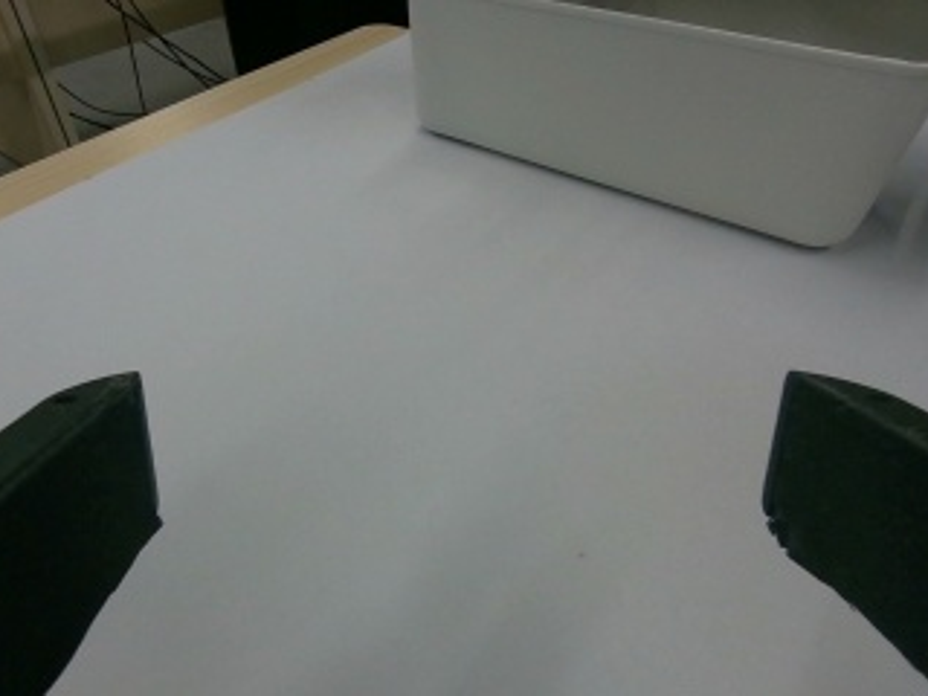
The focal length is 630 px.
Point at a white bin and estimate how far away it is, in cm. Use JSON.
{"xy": [694, 117], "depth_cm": 31.0}
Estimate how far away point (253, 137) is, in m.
0.43
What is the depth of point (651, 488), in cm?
22.0
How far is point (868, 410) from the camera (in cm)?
7.4
